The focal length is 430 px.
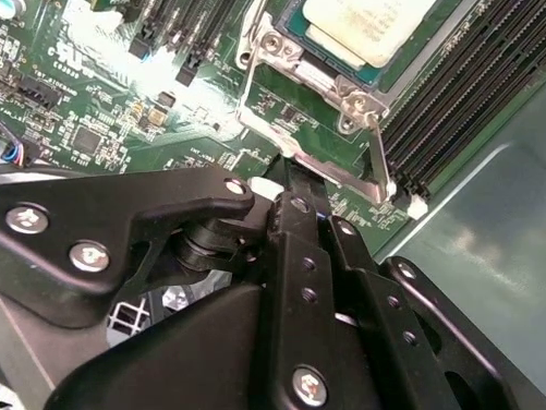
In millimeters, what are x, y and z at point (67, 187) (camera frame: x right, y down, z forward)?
(-39, -3, 80)

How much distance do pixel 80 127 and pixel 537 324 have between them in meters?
0.204

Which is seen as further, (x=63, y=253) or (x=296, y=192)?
(x=296, y=192)

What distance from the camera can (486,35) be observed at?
18.2 centimetres

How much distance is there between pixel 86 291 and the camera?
64mm

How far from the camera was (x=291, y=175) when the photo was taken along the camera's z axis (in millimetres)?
150

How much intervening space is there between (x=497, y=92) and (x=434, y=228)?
2.75 inches

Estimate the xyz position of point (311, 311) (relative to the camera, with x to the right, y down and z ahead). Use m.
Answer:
(0.007, 0.019, 0.079)

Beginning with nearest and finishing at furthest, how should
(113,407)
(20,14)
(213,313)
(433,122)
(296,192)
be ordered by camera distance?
(113,407), (213,313), (296,192), (20,14), (433,122)

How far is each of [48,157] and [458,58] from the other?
0.195m

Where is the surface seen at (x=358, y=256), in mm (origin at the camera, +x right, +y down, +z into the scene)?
(23, 14, 116)

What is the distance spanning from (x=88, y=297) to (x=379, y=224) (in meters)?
0.191

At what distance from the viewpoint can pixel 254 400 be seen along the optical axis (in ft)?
0.204

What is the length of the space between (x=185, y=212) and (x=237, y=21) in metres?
0.111

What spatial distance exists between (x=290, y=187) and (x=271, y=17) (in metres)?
0.078

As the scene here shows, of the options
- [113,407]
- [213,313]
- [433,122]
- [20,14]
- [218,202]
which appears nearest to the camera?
[113,407]

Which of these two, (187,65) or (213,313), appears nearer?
(213,313)

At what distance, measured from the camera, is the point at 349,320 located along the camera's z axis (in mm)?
95

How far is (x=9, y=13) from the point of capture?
0.165 meters

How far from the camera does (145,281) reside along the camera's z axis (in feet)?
0.323

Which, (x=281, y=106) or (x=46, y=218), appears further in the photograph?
(x=281, y=106)

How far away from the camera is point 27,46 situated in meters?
0.180

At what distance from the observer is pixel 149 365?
0.061 m
